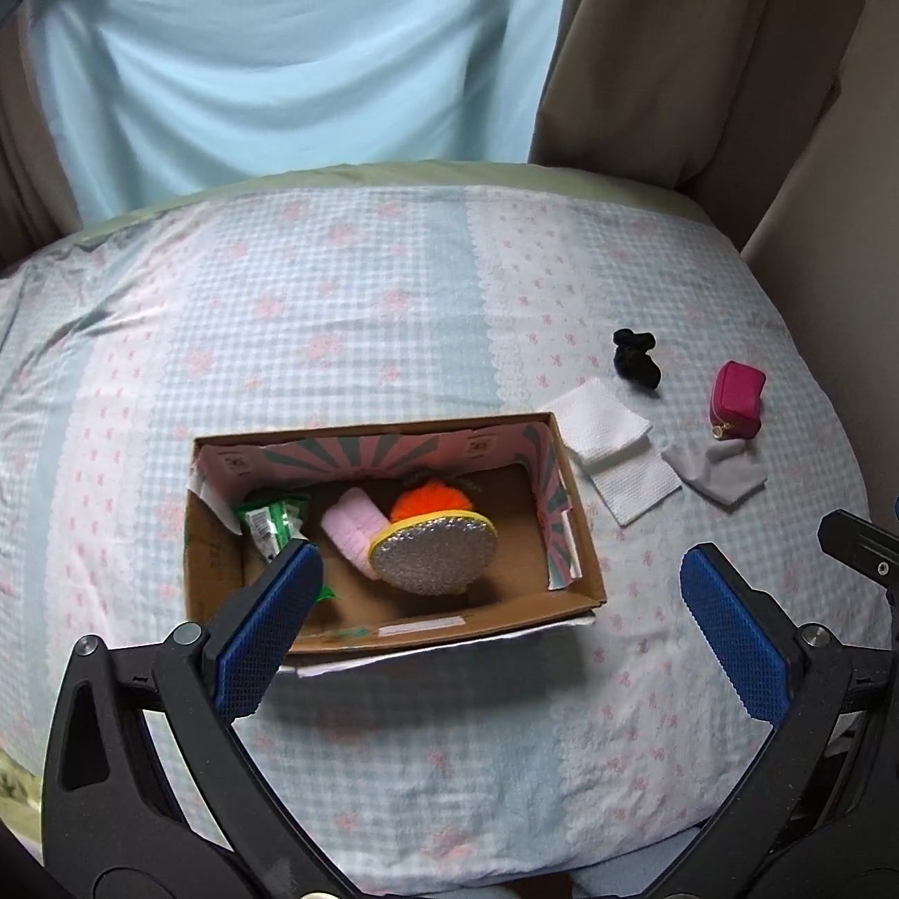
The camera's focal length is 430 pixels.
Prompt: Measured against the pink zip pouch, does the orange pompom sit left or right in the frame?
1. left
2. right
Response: 1

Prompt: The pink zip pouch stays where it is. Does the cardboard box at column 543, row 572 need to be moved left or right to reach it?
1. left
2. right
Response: 2

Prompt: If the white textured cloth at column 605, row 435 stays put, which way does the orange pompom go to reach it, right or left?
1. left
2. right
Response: 2

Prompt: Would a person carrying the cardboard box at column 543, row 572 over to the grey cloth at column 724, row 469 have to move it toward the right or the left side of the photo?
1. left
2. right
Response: 2

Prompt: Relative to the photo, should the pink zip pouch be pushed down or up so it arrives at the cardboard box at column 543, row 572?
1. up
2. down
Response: 2

